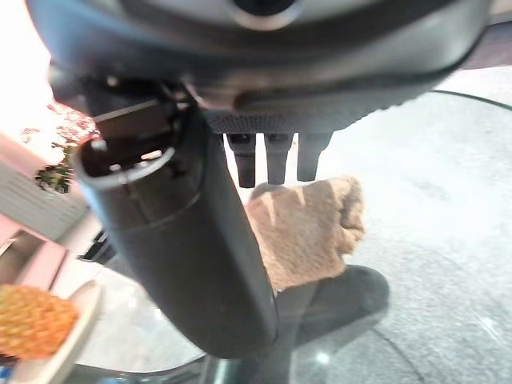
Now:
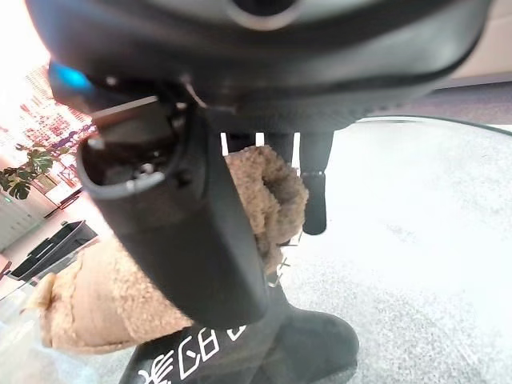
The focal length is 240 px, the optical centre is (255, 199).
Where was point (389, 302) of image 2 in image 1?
[417, 253]
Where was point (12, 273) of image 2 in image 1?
[84, 257]
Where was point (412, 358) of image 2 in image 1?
[439, 297]
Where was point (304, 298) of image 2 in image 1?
hidden
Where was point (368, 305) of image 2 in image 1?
[398, 256]
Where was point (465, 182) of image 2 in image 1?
[494, 132]
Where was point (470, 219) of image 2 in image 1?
[498, 169]
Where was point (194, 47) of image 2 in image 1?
on the gripper
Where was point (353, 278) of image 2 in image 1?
[382, 234]
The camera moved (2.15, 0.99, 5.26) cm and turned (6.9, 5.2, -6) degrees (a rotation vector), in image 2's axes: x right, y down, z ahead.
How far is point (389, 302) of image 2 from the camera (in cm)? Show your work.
Same point in image 1: (417, 253)
Lens distortion: small
With the camera's turn undone = (417, 253) rotated by (-6.9, -5.2, 6) degrees = (385, 296)
Disparity in y = 296 - 302 = -6 px, too small to triangulate
Estimated depth ~ 41.7 cm
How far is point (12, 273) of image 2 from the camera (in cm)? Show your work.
Same point in image 1: (84, 257)
Lens distortion: small
With the camera's turn undone = (84, 257) rotated by (-6.9, -5.2, 6) degrees = (34, 273)
Disparity in x = 34 - 12 = 22 px
Pixels from centre = 34 - 255 = -221 px
Depth = (focal length * move right - pixels from centre * move ahead) / disparity = (240 * 2.15 - (-221) * 5.26) / 22 = (516 - (-1162.46)) / 22 = 1678.46 / 22 = 76.3 cm
